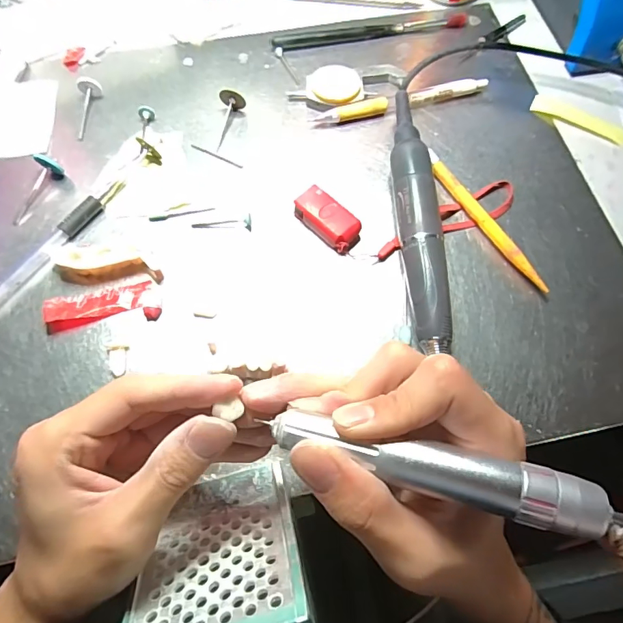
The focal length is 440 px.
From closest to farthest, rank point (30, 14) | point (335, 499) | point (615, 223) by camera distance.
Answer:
1. point (335, 499)
2. point (615, 223)
3. point (30, 14)

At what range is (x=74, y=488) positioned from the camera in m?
0.168

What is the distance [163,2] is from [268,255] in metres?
0.270

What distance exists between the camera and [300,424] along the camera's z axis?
0.532 ft

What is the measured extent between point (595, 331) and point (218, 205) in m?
0.255

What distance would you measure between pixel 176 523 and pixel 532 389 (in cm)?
21.0

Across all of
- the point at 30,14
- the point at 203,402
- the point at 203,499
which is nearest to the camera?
the point at 203,402

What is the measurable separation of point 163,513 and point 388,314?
0.164 meters

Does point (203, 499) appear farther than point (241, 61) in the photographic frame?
No

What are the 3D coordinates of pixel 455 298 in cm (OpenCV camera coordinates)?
(9.1, -0.8, 27.6)

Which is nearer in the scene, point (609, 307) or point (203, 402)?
point (203, 402)

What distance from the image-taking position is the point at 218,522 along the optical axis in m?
0.216

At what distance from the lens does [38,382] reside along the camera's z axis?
25.1cm

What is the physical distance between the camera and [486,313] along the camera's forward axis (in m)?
0.273

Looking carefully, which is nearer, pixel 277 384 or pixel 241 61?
pixel 277 384

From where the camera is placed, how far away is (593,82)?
1.176 feet

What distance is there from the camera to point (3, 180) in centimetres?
30.3

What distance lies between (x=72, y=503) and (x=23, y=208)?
21.5 cm

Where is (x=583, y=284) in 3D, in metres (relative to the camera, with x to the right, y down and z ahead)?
(0.175, -0.018, 0.282)

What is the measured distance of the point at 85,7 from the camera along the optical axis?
36.6 centimetres

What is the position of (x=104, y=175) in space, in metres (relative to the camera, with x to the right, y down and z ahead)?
(-0.146, -0.096, 0.307)

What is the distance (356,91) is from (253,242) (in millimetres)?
149

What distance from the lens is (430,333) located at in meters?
0.250
